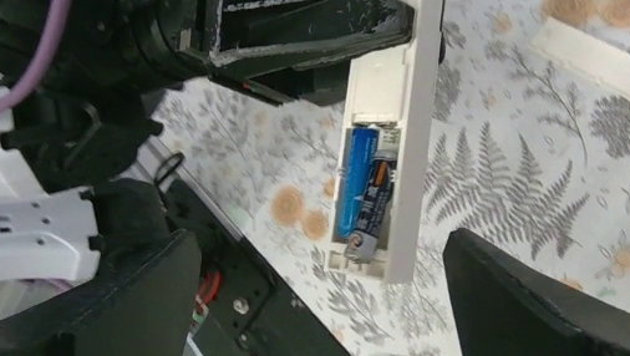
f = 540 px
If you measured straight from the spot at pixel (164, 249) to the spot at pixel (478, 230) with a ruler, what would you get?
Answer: Close to 33.9 cm.
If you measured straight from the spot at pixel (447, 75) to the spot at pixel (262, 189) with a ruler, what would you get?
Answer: Close to 21.9 cm.
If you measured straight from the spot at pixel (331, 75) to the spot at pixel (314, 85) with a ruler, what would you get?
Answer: Close to 1.1 cm.
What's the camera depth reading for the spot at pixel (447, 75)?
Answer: About 46.5 cm.
